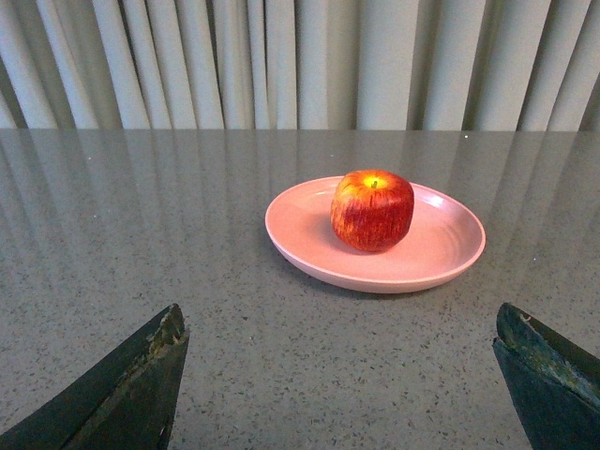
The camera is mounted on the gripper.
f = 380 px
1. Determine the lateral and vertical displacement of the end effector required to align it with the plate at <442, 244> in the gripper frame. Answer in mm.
right: 123 / down: 113
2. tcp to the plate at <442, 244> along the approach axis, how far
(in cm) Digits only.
21.2
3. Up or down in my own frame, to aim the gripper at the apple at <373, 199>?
down
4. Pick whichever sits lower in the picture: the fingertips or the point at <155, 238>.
the fingertips
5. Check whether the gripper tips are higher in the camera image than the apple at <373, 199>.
no
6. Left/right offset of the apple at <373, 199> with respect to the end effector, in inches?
right: 1.9
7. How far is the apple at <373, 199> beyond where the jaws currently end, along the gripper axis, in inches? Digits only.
7.5
